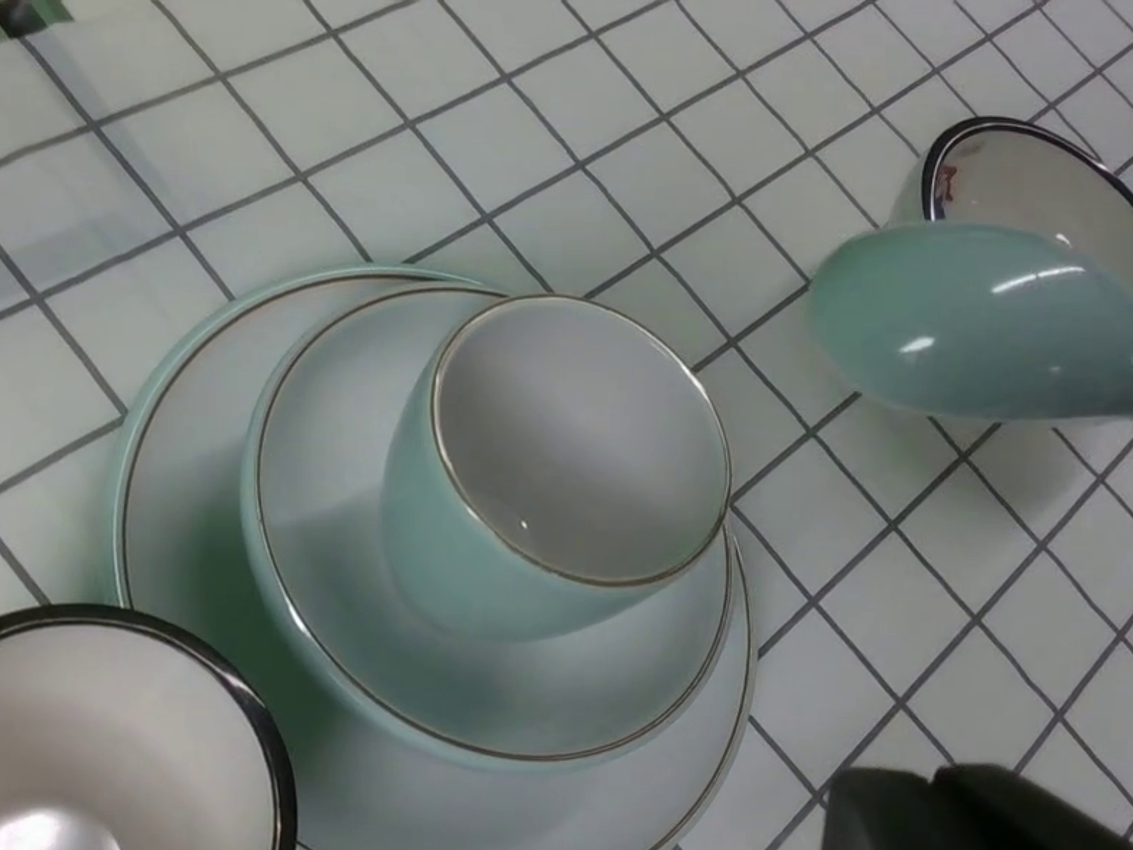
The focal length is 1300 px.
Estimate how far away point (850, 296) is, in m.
0.247
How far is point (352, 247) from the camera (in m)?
0.391
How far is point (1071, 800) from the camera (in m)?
0.406
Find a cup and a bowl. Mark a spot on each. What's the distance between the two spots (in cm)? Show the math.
Cup: pixel (554, 502), depth ≈ 33.4 cm
Bowl: pixel (67, 798), depth ≈ 28.0 cm
Difference across the image ≈ 12.8 cm
Depth difference = 33.4 - 28.0 = 5.4 cm
Total distance = √(difference across the image² + depth difference²) = √(12.8² + 5.4²) = 13.9 cm
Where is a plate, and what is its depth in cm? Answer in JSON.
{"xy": [554, 702], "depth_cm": 32.4}
